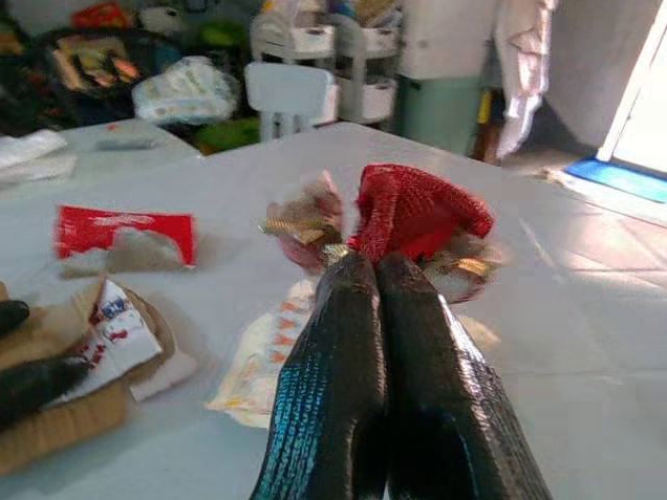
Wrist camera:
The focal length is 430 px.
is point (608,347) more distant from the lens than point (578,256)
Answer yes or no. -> No.
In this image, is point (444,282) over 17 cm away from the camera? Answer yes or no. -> No.
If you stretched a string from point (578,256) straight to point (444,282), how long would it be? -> 36.7 cm.
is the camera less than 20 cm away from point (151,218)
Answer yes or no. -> No.
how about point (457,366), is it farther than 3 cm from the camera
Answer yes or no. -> Yes.
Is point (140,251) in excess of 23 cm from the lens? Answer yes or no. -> Yes.
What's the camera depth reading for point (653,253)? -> 43.2 cm.
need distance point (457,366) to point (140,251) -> 34.3 cm.
